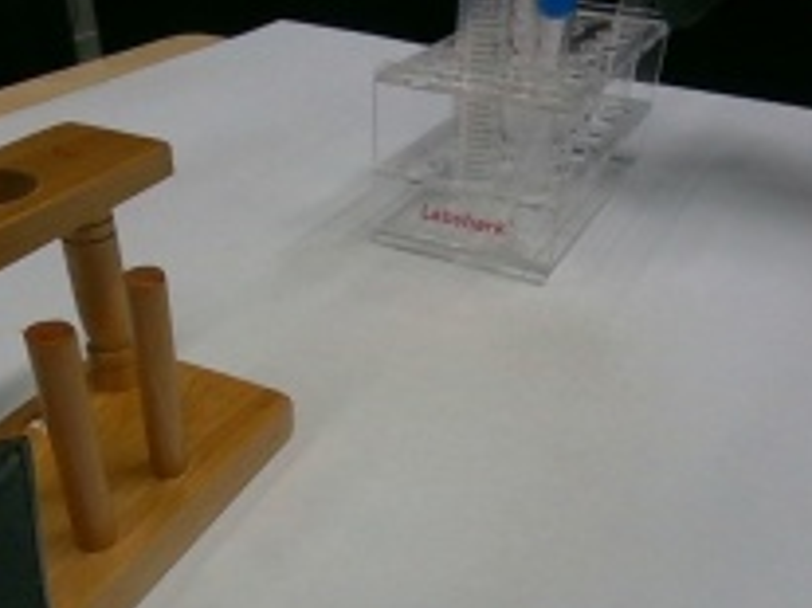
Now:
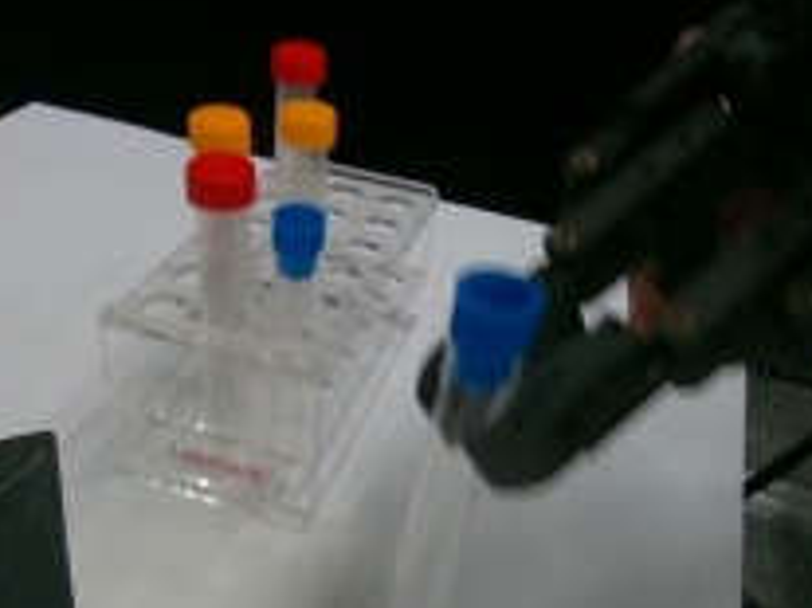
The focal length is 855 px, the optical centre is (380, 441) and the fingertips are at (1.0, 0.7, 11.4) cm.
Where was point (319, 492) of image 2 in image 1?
[560, 248]
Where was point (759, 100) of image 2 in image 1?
out of view
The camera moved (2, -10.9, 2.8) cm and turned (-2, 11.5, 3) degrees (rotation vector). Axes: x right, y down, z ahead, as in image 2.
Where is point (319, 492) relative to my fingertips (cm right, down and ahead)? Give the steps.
Same point in image 1: (560, 248)
Lens distortion: small
With the camera's turn undone = (560, 248) rotated by (2, -11.5, -3) degrees = (376, 216)
Disparity in y = 216 - 492 = -276 px
Pixels from centre = 216 - 441 = -225 px
Depth = (focal length * move down - pixels from centre * move ahead) / disparity = (855 * (-10.9) - (-225) * 2.8) / (-276) = (-9319.5 - (-630)) / (-276) = -8689.5 / (-276) = 31.5 cm
Right of the camera = (x - centre x) * depth / focal length = (319 - 380) * 31.5 / 855 = -2.2 cm
Down from the camera = (y - centre y) * depth / focal length = (492 - 441) * 31.5 / 855 = 1.9 cm
Offset = (right, down, depth) - fingertips = (-2.2, 1.9, 31.5) - (1.0, 0.7, 11.4) = (-3.2, 1.2, 20.1) cm
Between the fingers? no
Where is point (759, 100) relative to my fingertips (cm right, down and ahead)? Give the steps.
Same point in image 1: out of view, so can't triangulate
Depth by eye ~ 18.1 cm
Right of the camera = (x - centre x) * depth / focal length = (759 - 380) * 18.1 / 855 = 8.0 cm
Down from the camera = (y - centre y) * depth / focal length = (100 - 441) * 18.1 / 855 = -7.2 cm
Offset = (right, down, depth) - fingertips = (8.0, -7.2, 18.1) - (1.0, 0.7, 11.4) = (7.0, -7.9, 6.7) cm
Between the fingers? no
